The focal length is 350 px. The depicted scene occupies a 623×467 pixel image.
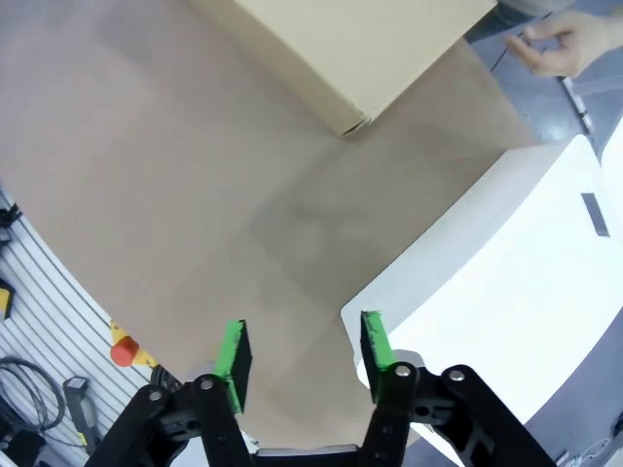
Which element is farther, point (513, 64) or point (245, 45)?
point (513, 64)

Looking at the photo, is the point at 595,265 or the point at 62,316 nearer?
the point at 595,265

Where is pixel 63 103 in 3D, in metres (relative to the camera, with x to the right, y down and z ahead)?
(-0.353, -0.207, 0.404)

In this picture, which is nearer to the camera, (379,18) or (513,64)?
(379,18)

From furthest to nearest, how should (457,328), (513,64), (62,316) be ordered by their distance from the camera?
(513,64)
(62,316)
(457,328)

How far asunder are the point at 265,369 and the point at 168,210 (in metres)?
0.222

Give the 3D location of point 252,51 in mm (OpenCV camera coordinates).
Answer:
(-61, -224, 366)

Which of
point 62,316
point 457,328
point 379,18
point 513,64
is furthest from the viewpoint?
point 513,64

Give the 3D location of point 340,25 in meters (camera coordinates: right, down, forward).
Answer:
(0.029, -0.184, 0.257)

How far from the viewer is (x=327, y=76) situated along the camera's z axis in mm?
266

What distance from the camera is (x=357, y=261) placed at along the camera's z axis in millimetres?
389

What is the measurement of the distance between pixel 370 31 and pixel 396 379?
0.271 metres

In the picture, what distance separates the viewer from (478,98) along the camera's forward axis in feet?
1.178

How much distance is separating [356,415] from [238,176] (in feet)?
1.059

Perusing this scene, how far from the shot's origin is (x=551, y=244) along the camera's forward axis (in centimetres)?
31.6

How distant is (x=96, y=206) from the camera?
409mm

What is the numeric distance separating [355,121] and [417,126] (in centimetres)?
11.4

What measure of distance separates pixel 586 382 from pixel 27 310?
2.393 metres

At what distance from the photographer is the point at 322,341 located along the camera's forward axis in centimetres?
40.0

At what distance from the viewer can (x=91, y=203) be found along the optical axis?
409mm

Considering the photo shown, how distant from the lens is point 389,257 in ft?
1.269

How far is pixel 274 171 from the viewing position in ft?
1.274

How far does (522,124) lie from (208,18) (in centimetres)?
41.2
